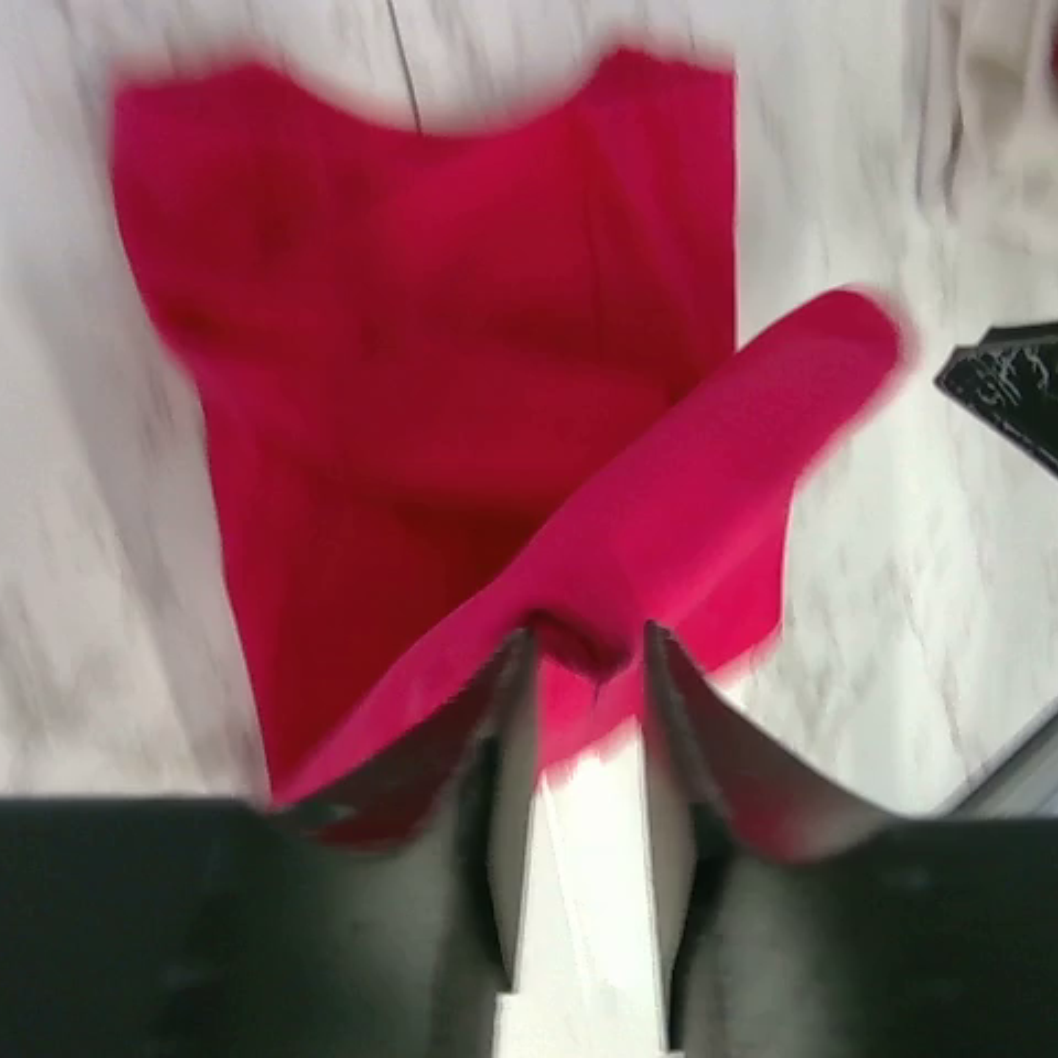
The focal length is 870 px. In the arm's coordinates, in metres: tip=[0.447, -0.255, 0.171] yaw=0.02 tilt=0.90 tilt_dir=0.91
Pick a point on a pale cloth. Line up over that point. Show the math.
Pale cloth: at (1012, 155)
Where the gripper would land: (285, 506)
Offset right in the picture ~ 0.366 m
Offset up in the picture ~ 0.138 m
Picture right, in the arm's axes = (cos(yaw), sin(yaw)) = (cos(0.02), sin(0.02)) = (1.000, 0.020)
Picture up, in the arm's axes = (-sin(yaw), cos(yaw)) = (-0.020, 1.000)
Move = offset right * picture right + offset up * picture up = 0.366 * (1.000, 0.020) + 0.138 * (-0.020, 1.000) = (0.363, 0.145) m
New position = tip + move = (0.447, -0.255) + (0.363, 0.145) = (0.810, -0.110) m
Distance to move = sqrt(0.363**2 + 0.145**2) = 0.391 m
Already lined up (within 0.02 m)? 0.391 >= 0.02, so no
